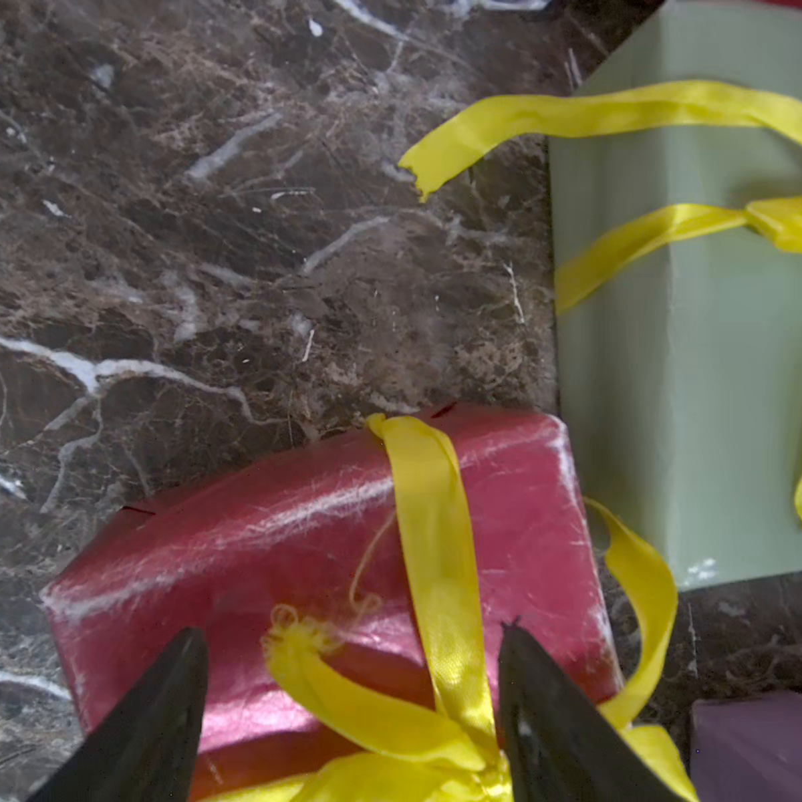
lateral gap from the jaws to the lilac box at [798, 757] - 18.1 cm right
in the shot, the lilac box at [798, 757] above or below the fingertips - below
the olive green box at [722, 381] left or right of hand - right
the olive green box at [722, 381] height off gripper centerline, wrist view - 2.9 cm up
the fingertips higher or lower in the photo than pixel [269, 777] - higher
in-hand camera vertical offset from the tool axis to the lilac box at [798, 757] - 11.4 cm down
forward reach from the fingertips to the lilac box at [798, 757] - 3.8 cm
